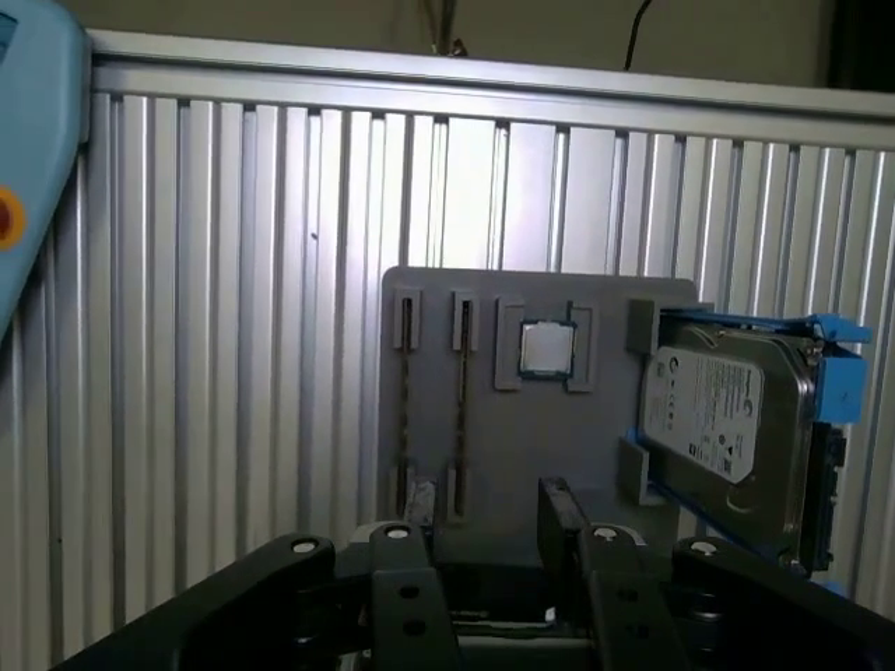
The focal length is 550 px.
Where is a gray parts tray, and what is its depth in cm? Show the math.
Pixel: (548, 408)
Opposite edges: (380, 412), (635, 422)
Size in the image = sqrt((635 - 380)**2 + (422 - 412)**2) = 255 px
Physical size ~ 17.0 cm
Distance from the camera = focal length * physical size / size in the image = 550 * 17.0 / 255 = 36.7 cm
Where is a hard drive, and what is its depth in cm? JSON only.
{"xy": [737, 411], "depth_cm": 26.2}
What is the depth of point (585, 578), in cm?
9.8
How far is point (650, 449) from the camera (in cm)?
34.7
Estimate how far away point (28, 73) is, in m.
0.300
